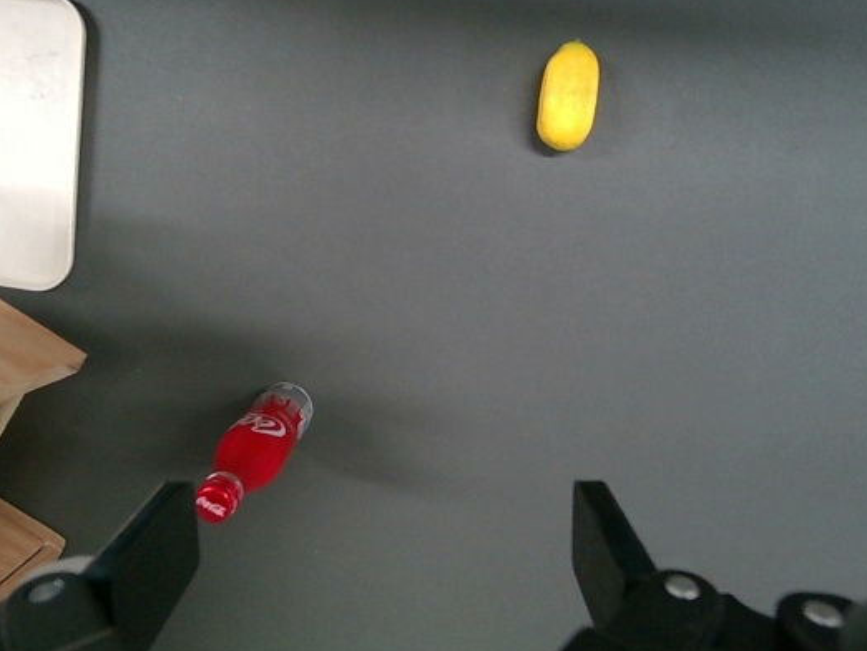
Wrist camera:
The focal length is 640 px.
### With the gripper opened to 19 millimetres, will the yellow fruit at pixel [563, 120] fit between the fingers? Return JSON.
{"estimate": false}

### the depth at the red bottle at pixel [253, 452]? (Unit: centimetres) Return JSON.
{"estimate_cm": 48.3}

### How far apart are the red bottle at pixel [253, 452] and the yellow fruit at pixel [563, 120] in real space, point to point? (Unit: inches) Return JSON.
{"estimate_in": 14.1}

